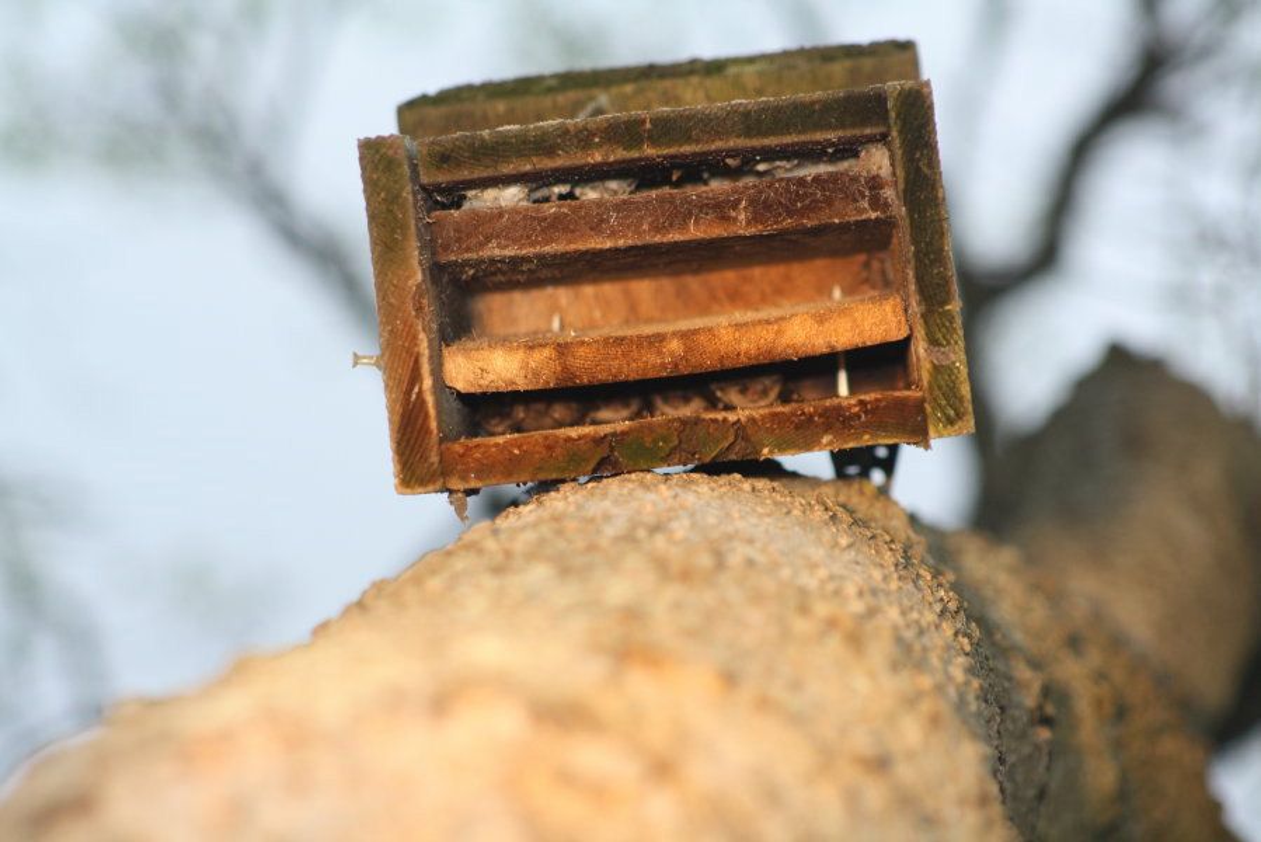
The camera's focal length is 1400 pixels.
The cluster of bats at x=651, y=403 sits 0.622 m from the camera.
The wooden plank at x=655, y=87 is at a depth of 0.656 m.
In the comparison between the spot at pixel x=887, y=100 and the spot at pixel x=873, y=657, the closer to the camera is the spot at pixel x=873, y=657.
